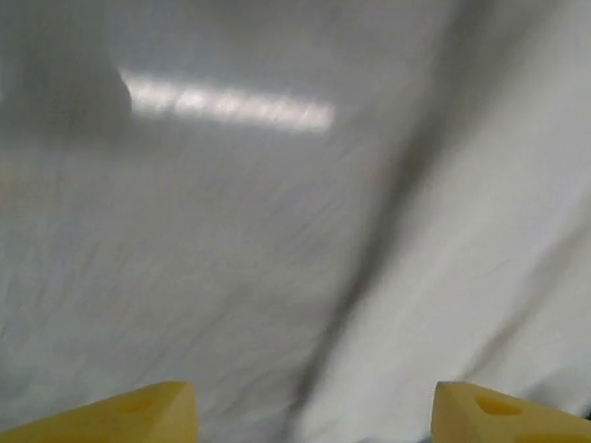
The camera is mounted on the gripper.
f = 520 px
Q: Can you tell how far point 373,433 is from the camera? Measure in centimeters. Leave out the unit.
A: 28.2
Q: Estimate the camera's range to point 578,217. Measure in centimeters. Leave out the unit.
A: 19.5
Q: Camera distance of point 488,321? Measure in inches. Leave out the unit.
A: 9.1
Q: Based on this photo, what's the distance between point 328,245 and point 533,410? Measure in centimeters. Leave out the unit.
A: 8.8
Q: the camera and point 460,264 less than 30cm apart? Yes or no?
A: Yes.
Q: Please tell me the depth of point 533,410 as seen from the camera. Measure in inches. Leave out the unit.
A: 3.0
